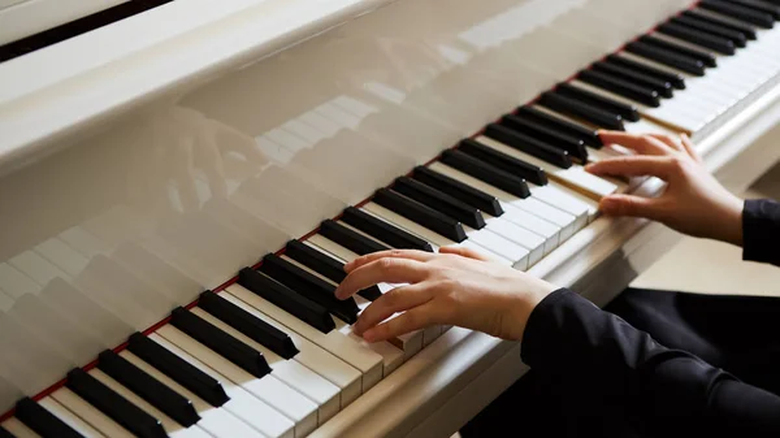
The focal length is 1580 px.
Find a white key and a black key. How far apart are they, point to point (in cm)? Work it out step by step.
White key: pixel (320, 338), depth: about 121.4 cm
Black key: pixel (148, 387), depth: about 115.4 cm
Offset in the image plane: about 12.7 cm
Depth offset = 121.4 - 115.4 = 6.0 cm
Distance = sqrt(offset in the image plane^2 + depth offset^2) = sqrt(12.7^2 + 6.0^2) = 14.0 cm
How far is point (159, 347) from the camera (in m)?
1.19
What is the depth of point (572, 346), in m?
1.22
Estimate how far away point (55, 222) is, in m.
1.10
